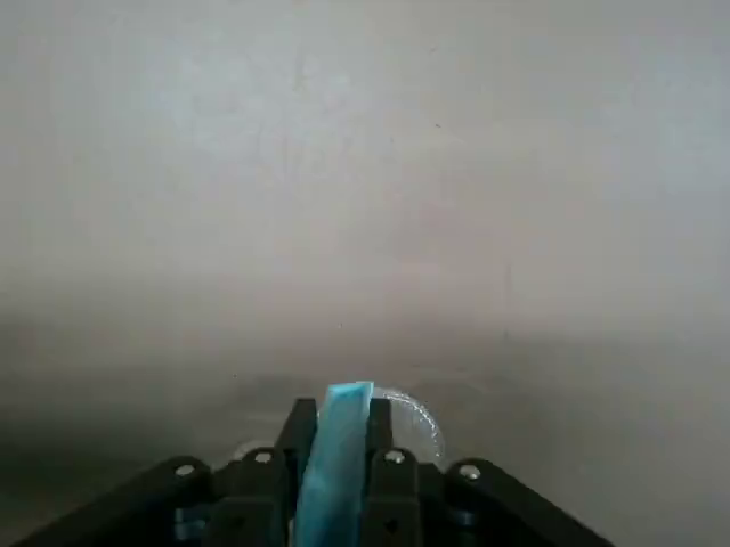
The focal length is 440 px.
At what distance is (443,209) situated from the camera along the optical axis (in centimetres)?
32.8

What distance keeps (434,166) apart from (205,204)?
0.568 feet

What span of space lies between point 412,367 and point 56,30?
0.36 m

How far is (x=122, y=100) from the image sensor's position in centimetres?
32.6

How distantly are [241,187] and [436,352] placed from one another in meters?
0.20

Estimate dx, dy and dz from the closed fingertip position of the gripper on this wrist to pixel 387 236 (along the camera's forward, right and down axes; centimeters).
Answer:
(17.6, 2.3, -8.3)

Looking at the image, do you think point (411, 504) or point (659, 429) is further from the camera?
point (659, 429)

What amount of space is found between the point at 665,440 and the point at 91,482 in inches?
18.54

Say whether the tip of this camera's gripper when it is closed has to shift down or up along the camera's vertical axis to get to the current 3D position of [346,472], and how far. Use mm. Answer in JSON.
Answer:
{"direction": "down", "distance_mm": 21}

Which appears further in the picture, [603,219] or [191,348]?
[191,348]

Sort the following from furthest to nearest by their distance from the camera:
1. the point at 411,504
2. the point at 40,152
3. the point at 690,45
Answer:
the point at 40,152 → the point at 690,45 → the point at 411,504

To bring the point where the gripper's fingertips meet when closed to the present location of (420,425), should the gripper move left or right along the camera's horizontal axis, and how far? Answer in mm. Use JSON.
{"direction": "right", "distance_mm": 40}

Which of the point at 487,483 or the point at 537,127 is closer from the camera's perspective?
the point at 487,483

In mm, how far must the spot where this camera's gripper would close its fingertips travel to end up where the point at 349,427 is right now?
26

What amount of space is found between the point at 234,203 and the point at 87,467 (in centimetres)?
25.8

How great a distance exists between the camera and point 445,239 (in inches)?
13.02

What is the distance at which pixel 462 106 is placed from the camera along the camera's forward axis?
317 millimetres

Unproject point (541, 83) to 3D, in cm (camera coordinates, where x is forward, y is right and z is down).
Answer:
(31.3, 12.4, -14.0)

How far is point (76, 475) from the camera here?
37.0 centimetres

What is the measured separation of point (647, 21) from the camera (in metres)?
0.30

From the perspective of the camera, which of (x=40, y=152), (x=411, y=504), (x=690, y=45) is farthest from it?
(x=40, y=152)

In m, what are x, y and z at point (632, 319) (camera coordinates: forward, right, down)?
(0.333, 0.201, 0.030)

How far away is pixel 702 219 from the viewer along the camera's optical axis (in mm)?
321

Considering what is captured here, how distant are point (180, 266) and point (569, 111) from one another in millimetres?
311

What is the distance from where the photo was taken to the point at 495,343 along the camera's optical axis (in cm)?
34.0

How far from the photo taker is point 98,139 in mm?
331

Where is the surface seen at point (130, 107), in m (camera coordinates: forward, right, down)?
(0.327, -0.176, -0.128)
